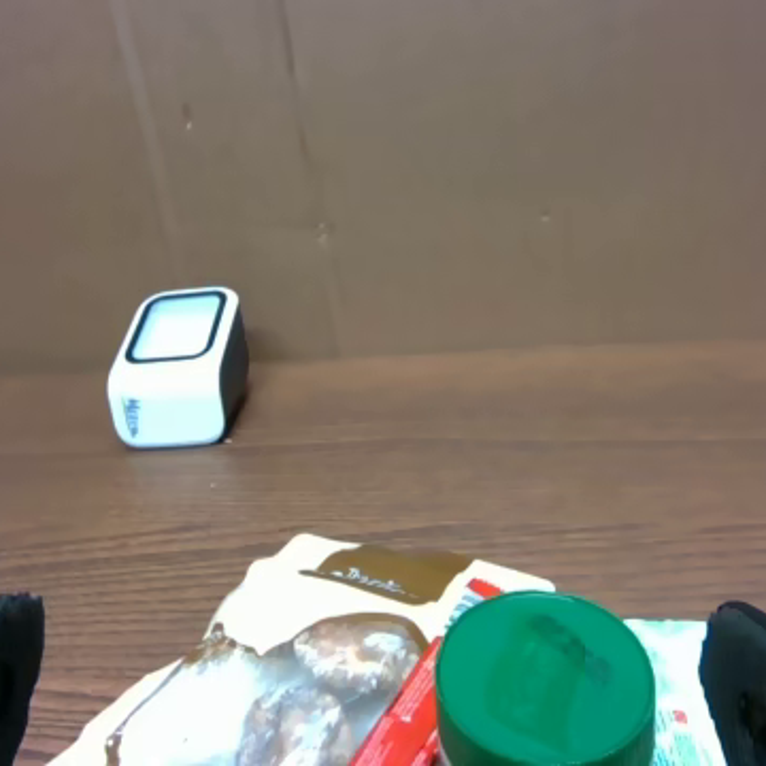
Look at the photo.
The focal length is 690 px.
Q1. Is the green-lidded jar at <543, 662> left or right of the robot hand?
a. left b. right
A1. b

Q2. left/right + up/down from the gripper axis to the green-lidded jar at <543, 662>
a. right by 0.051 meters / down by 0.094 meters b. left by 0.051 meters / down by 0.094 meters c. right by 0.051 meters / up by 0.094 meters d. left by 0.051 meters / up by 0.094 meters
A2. a

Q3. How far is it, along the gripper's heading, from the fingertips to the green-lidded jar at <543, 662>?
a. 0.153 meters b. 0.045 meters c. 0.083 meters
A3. c

